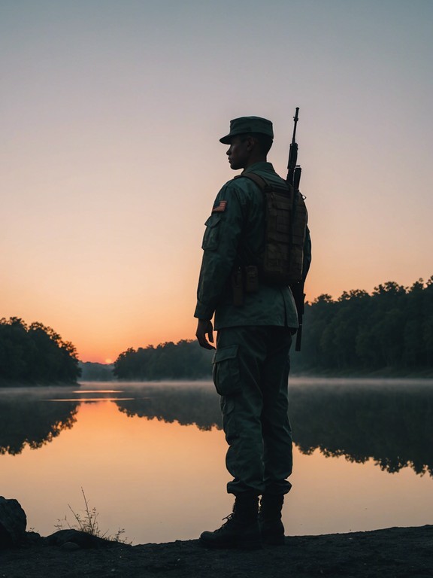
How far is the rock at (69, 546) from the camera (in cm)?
476.6
